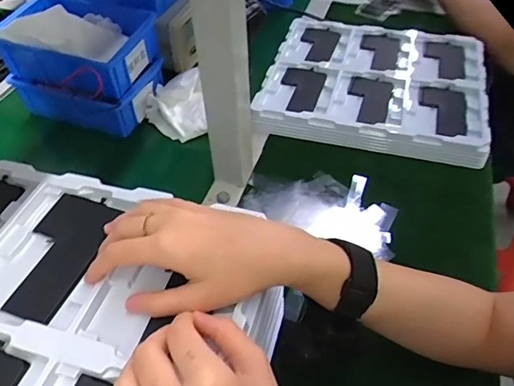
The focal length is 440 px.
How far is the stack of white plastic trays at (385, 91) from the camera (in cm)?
66.9
